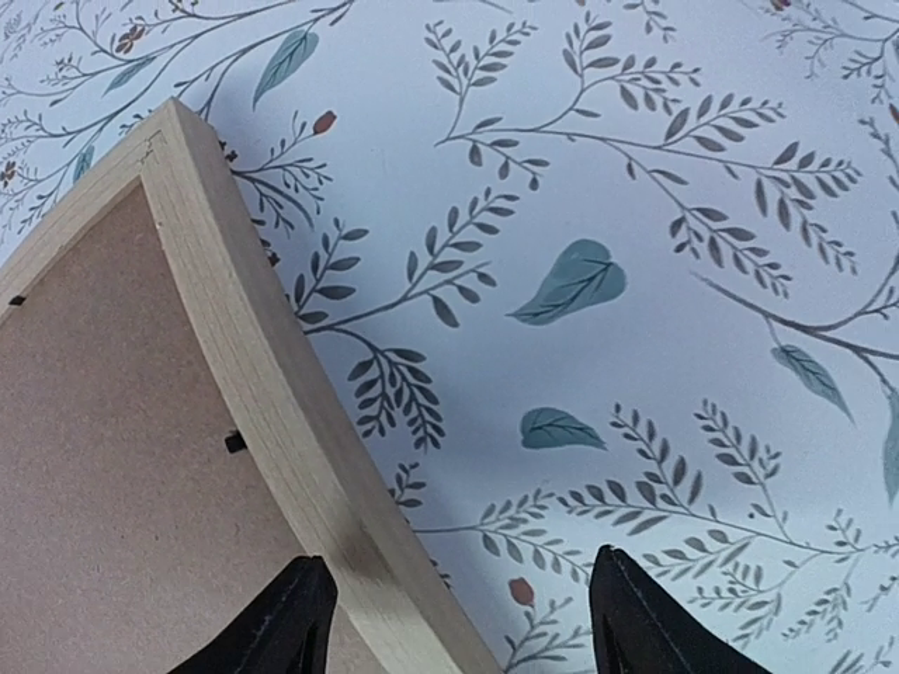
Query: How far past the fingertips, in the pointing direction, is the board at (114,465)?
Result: ~2.7 centimetres
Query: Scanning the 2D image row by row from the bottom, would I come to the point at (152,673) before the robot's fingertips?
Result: yes
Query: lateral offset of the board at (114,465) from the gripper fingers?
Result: 10.4 centimetres left
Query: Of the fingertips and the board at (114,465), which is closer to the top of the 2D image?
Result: the board at (114,465)
